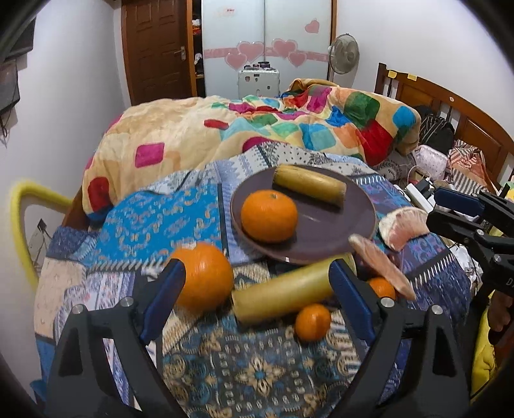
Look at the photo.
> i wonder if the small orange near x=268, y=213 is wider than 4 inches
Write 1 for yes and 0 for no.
0
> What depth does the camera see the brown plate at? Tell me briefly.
Its depth is about 9.5 inches.
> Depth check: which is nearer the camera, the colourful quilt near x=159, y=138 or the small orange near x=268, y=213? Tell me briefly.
The small orange sits closer.
